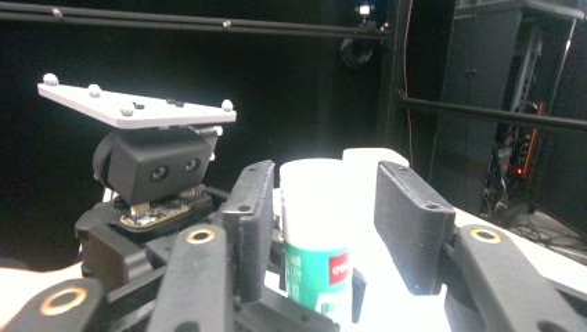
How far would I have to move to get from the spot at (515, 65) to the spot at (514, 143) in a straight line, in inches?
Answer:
It comes to 18.3 in.
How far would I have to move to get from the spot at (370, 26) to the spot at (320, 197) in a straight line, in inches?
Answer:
It comes to 56.2 in.
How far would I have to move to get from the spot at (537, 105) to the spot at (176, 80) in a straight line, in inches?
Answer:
It comes to 77.4 in.
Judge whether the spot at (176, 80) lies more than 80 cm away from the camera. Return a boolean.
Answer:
true
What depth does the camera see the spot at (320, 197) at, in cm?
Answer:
It's roughly 9.6 cm from the lens.
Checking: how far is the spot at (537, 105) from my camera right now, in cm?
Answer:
I'd say 174.4 cm.
